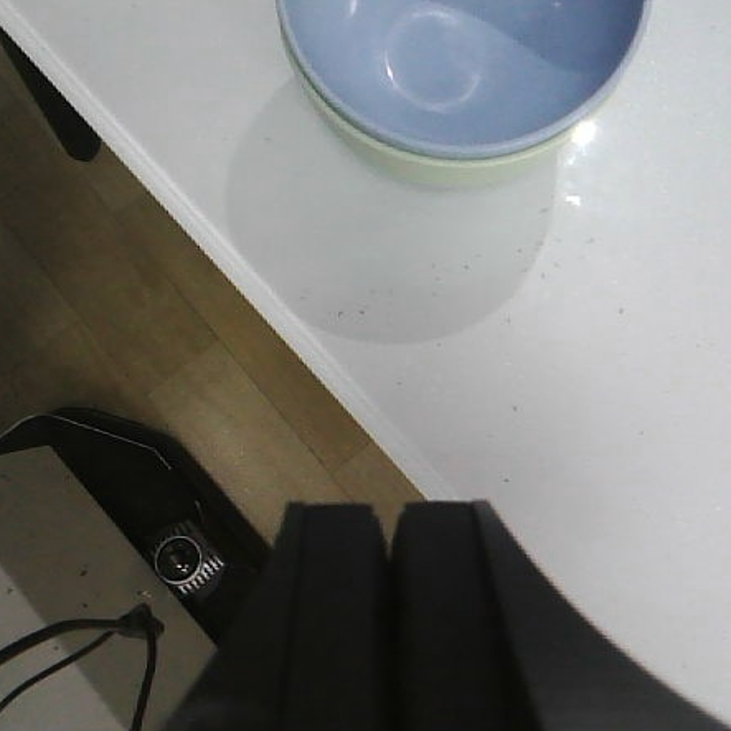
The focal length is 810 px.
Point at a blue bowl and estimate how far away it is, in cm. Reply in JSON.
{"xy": [451, 63], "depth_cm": 35.2}
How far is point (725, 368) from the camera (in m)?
0.336
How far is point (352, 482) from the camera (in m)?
1.103
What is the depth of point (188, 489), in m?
0.994
